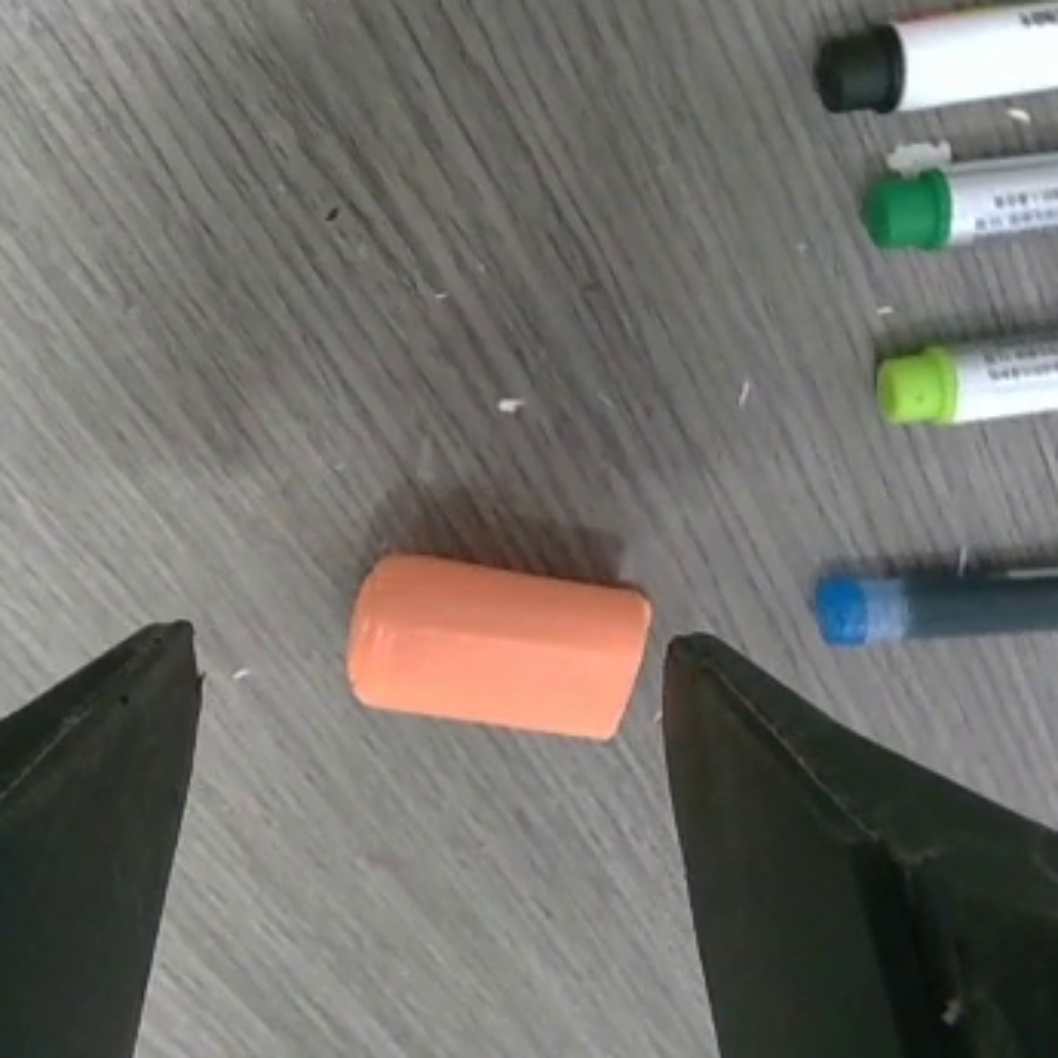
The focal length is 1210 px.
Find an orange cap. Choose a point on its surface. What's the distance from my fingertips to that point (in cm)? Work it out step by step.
Where the fingertips would meet: pixel (425, 649), depth: about 14.9 cm
Orange cap: pixel (455, 642), depth: about 16.9 cm
Forward = object depth - fingertip depth = 16.9 - 14.9 = 2.0 cm
Right of the fingertips: about 0.4 cm
Down from the fingertips: about 0.1 cm
Total distance = sqrt(forward^2 + right^2 + down^2) = sqrt(2.0^2 + 0.4^2 + 0.1^2) = 2.0 cm
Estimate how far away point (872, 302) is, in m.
0.165
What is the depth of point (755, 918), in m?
0.105
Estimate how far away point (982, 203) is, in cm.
14.9
